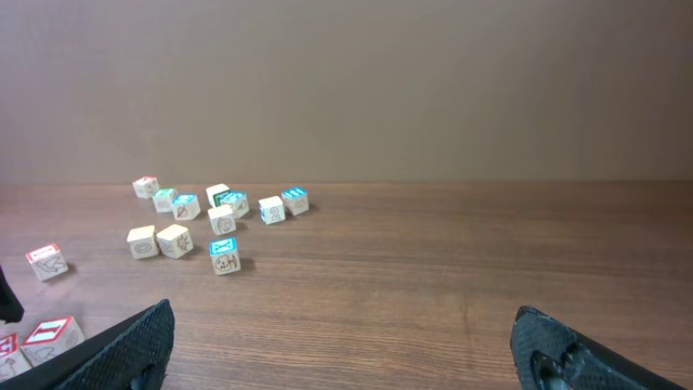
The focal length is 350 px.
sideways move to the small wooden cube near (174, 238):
left by 22 cm
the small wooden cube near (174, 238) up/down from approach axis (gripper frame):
down by 17 cm
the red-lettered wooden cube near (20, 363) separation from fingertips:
36 cm
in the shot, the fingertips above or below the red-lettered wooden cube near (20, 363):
above
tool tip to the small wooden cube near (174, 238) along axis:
31 cm
